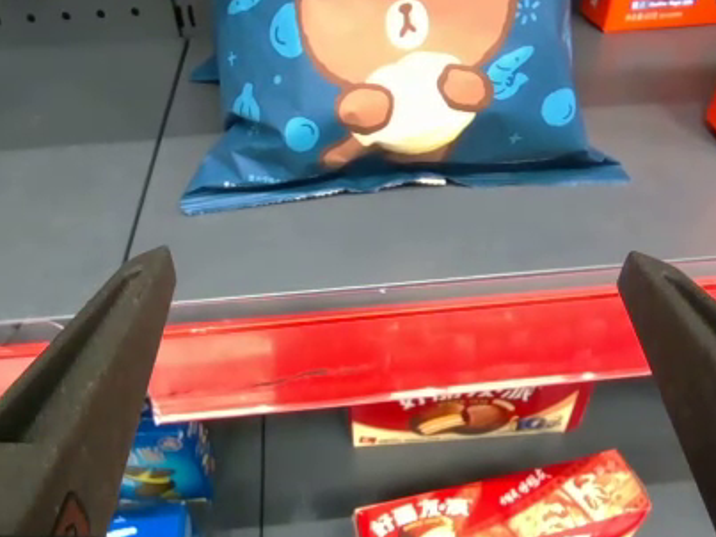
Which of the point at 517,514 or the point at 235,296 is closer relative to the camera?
the point at 235,296

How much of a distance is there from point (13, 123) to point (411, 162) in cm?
24.6

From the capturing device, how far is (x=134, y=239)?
266 mm

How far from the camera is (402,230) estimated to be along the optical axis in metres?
0.265

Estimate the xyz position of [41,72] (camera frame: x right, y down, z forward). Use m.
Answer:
(-0.221, -0.137, 0.408)

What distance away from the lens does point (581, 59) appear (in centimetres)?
40.0

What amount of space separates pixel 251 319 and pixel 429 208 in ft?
0.331

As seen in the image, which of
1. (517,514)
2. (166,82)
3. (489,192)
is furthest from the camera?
(517,514)

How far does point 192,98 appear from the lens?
1.232 feet

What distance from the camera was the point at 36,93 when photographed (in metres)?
0.383

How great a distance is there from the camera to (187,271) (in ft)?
0.812

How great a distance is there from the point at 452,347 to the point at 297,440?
1.541 ft

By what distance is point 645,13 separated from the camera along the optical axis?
0.428 metres

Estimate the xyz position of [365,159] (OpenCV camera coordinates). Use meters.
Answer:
(0.004, -0.053, 0.282)

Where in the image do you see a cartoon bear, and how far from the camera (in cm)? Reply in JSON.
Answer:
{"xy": [397, 73], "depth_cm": 26.5}

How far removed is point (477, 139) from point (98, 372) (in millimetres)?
237

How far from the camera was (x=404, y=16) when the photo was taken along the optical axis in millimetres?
259

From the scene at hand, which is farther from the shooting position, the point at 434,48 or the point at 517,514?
the point at 517,514
